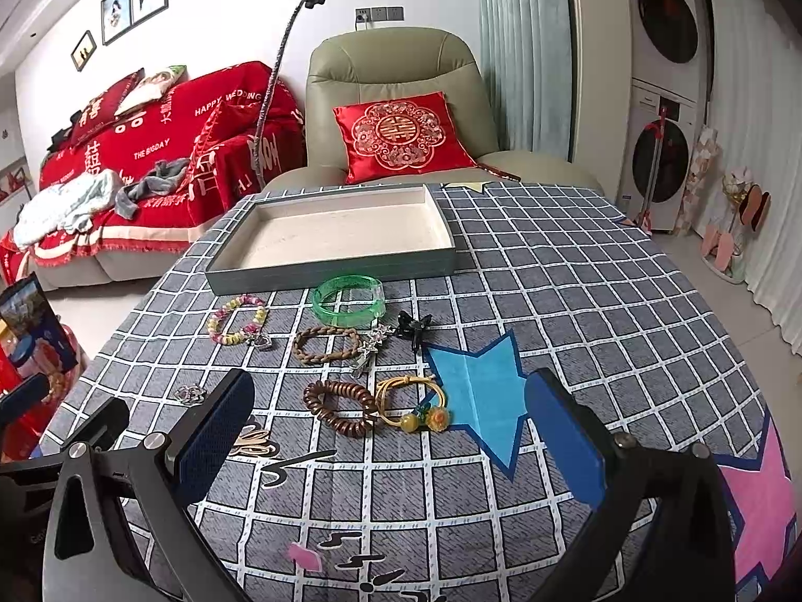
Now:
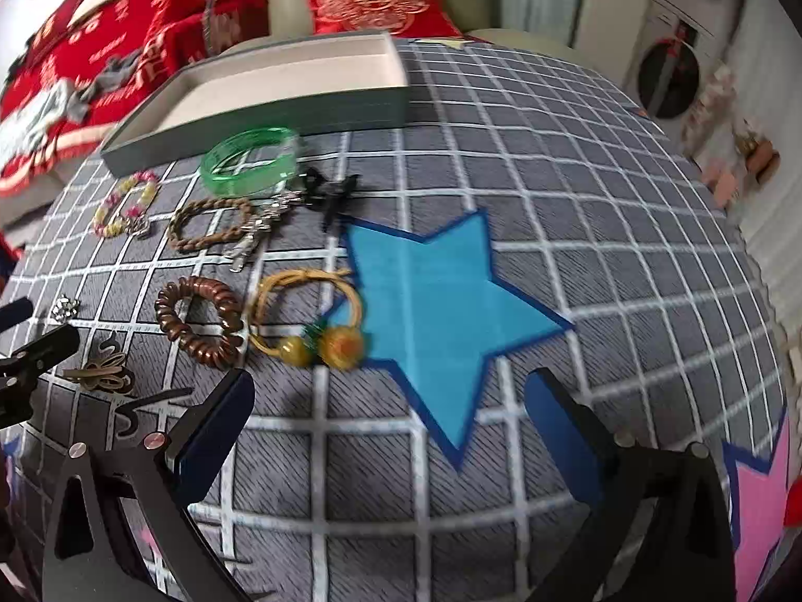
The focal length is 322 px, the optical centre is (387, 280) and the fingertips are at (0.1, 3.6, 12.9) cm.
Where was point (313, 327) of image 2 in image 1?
[422, 408]
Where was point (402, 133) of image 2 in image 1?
[452, 280]
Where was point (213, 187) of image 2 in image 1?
[323, 318]
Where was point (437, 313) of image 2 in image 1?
[489, 397]
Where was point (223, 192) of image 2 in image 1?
[331, 322]
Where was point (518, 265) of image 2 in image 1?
[535, 364]
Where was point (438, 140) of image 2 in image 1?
[477, 283]
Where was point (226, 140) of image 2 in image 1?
[325, 283]
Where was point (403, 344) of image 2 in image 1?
[471, 415]
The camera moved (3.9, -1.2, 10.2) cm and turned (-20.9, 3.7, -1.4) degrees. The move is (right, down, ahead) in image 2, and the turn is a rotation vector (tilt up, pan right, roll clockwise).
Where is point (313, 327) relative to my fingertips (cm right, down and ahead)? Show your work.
In image 1: (422, 408)
Lens distortion: too large to triangulate
Depth ≈ 12.8 cm
Right of the camera ≈ -3.1 cm
Down from the camera ≈ 1.9 cm
From the fingertips = (right, down, depth) - fingertips = (-3.1, 1.9, 12.8) - (0.1, 3.6, 12.9) = (-3.2, -1.7, -0.1) cm
If I closed now, would that point be between the fingertips? maybe
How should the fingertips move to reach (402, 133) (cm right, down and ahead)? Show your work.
In image 1: (452, 280)
Lens distortion: small
Without the rotation = (452, 280) rotated by (20.9, -3.7, 1.4) degrees = (436, 159)
Disparity in x = 436 - 402 = 34 px
Pixels from centre = 436 - 387 = 49 px
Depth = (focal length * move right - pixels from centre * move ahead) / disparity = (322 * 3.9 - 49 * 10.2) / 34 = (1255.8 - 499.8) / 34 = 756 / 34 = 22.2 cm
Right of the camera ≈ 1.1 cm
Down from the camera ≈ -10.9 cm
From the fingertips = (right, down, depth) - fingertips = (1.1, -10.9, 22.2) - (0.1, 3.6, 12.9) = (1.0, -14.5, 9.3) cm
If I closed now, would that point be between the fingertips? no
